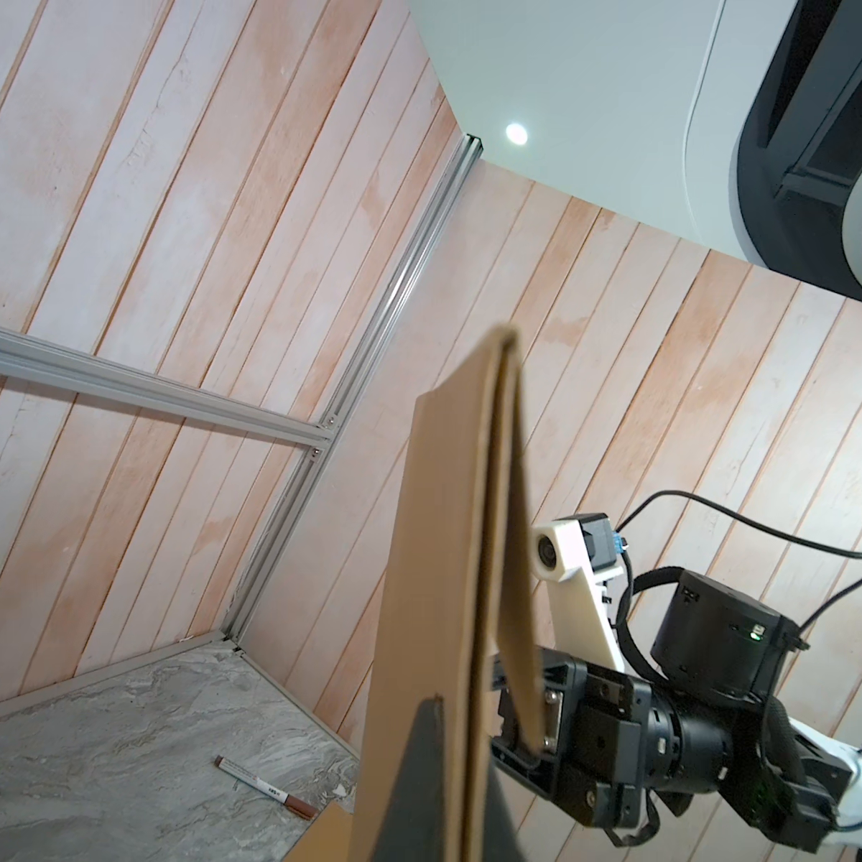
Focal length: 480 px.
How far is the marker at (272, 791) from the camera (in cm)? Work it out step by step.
Real size ≈ 14.0 cm
Edges: (215, 757), (314, 816)
Size in the image = √((314 − 215)² + (816 − 757)²) = 115 px
Distance = focal length × real size ÷ size in the image = 480 × 14.0 ÷ 115 = 58.4 cm
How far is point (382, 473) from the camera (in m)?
0.86
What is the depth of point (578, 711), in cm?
26.4
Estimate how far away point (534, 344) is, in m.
0.83
